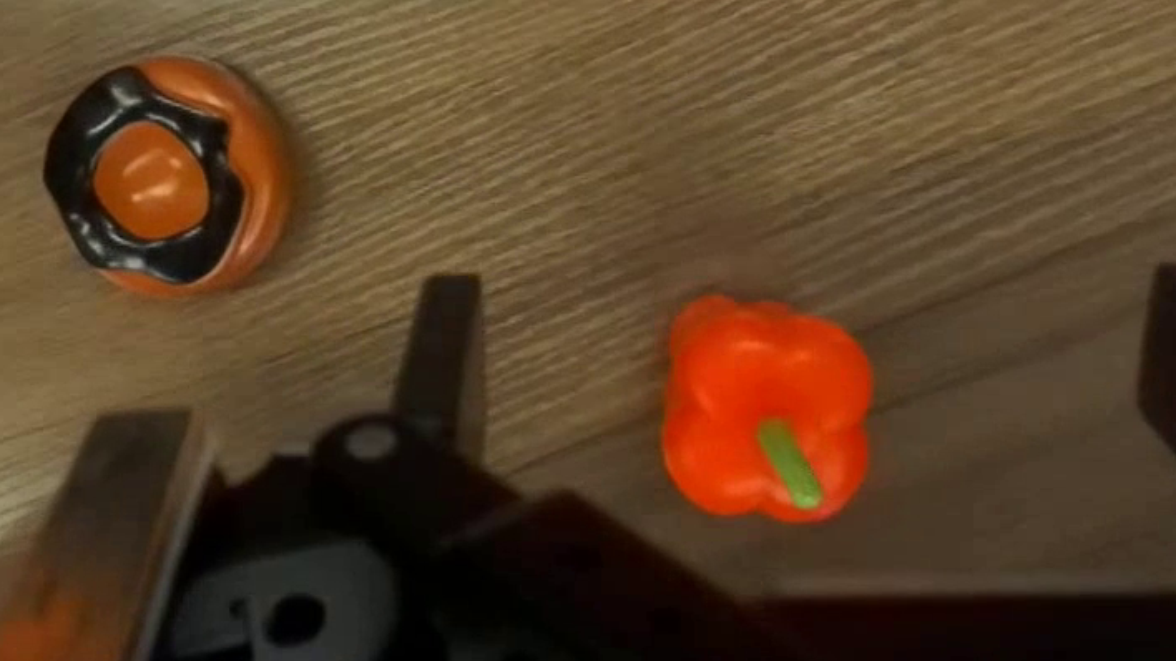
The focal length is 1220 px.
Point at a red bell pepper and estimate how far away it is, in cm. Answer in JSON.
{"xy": [769, 397], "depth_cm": 27.2}
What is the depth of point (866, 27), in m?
0.308
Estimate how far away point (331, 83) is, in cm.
31.4
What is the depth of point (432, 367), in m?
0.132
